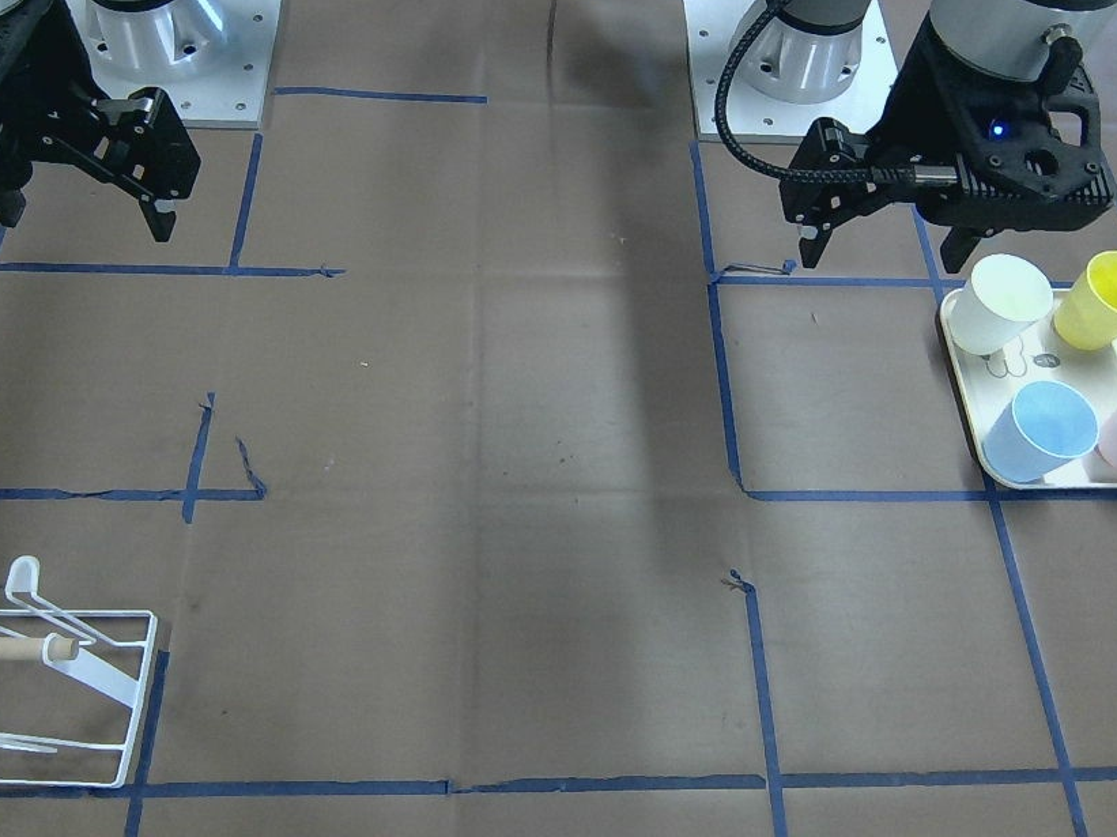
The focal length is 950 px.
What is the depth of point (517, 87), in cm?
110.7
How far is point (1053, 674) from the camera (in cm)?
80.0
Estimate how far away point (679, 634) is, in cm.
79.9
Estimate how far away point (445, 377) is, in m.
0.909
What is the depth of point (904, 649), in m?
0.804
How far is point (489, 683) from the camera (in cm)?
77.2
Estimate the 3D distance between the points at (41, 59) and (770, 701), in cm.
68.0
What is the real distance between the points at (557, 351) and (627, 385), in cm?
7.8
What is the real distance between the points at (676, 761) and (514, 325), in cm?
42.3
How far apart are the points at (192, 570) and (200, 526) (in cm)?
4.1
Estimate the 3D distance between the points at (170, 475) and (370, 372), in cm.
20.0
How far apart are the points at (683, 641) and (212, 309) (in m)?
0.548
